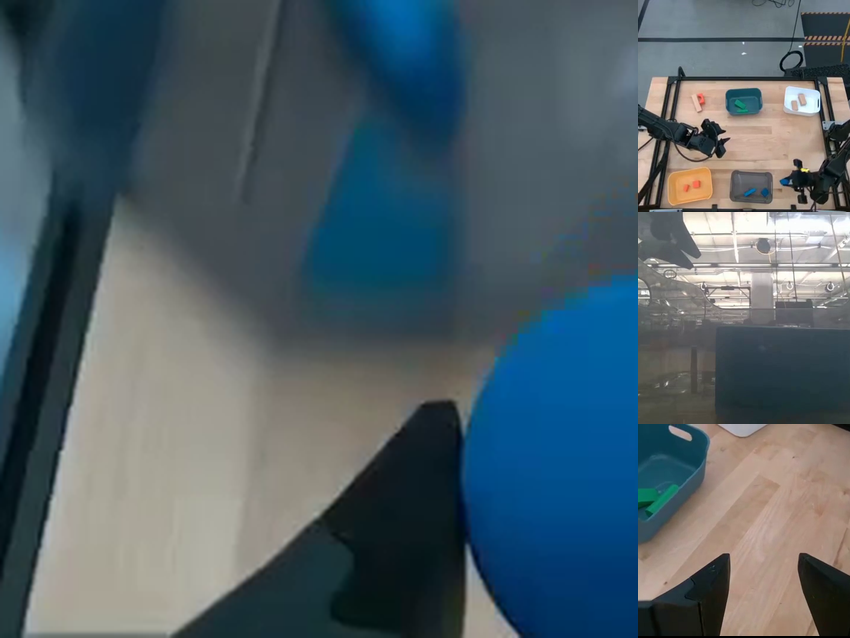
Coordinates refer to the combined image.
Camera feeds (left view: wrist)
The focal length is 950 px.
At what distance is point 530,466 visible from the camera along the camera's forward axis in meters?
0.082

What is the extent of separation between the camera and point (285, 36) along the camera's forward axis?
275mm

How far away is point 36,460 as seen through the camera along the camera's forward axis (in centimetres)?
22.3

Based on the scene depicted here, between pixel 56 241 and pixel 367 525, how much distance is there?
19.5 cm

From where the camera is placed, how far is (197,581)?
20.2 centimetres

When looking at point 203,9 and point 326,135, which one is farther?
point 203,9

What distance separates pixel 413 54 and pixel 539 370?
0.156 metres

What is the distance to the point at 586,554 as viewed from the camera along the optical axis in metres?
0.079

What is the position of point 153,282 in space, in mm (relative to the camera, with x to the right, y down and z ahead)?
(-40, -9, 241)

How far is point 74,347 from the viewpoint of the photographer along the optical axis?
235 mm

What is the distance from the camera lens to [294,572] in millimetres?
67

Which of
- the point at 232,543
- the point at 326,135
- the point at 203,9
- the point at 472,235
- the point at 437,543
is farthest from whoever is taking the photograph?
the point at 203,9

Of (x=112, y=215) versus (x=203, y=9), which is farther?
(x=203, y=9)

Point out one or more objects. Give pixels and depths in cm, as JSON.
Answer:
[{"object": "blue half-round block", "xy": [581, 490], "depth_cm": 8.0}]

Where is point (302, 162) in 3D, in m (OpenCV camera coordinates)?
(-0.003, -0.041, 0.249)

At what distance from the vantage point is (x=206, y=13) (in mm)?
283

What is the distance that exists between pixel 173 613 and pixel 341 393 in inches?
2.24

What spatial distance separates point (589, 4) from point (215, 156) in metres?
0.113
